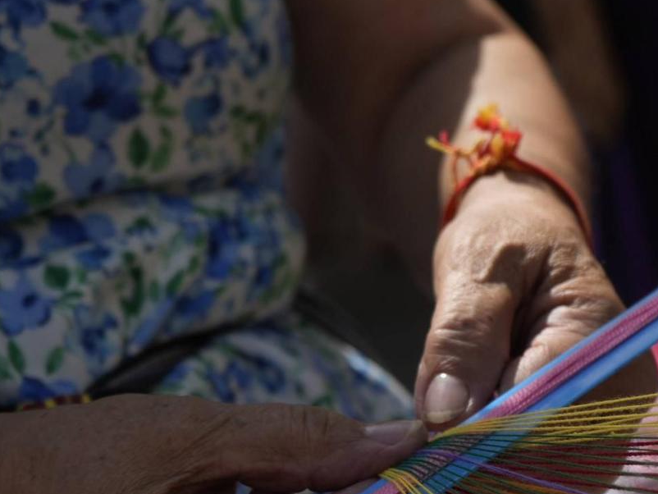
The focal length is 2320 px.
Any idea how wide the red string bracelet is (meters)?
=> 0.053
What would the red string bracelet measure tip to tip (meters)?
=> 0.084
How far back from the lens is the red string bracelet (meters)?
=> 1.037
